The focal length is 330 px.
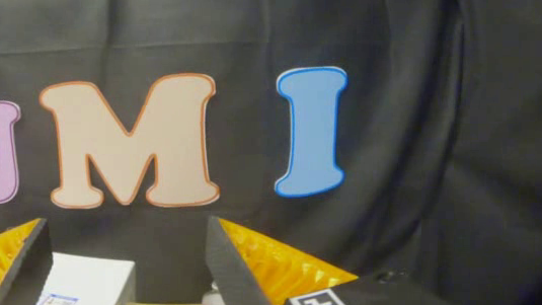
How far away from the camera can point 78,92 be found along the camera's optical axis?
0.55m

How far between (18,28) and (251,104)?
552 millimetres

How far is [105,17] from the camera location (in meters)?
0.54

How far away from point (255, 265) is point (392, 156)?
2.243 ft

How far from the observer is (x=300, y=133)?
2.227ft

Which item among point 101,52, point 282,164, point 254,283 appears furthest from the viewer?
point 282,164

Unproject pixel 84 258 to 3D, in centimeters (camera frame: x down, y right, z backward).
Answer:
(24.3, -31.5, -51.0)

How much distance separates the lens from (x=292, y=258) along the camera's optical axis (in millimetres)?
125

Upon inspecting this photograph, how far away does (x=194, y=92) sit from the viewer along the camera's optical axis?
1.991ft

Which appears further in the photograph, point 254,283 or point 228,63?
point 228,63

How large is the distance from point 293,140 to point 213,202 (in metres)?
0.21

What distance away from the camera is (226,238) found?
14.2cm

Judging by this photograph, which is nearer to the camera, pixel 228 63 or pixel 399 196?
pixel 228 63

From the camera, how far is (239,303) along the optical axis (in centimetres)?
11.4

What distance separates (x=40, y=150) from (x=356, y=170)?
69.1 cm

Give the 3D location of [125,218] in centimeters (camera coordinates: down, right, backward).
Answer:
(16.8, -29.1, -62.9)

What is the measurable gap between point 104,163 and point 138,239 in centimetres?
20.8

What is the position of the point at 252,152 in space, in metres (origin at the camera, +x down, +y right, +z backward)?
(0.000, -0.037, -0.663)

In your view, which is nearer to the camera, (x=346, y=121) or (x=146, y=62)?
(x=146, y=62)

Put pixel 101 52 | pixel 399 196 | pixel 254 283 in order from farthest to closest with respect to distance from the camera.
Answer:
pixel 399 196, pixel 101 52, pixel 254 283

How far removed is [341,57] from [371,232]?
1.568ft

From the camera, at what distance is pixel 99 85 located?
1.841 feet

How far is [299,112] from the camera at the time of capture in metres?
0.67
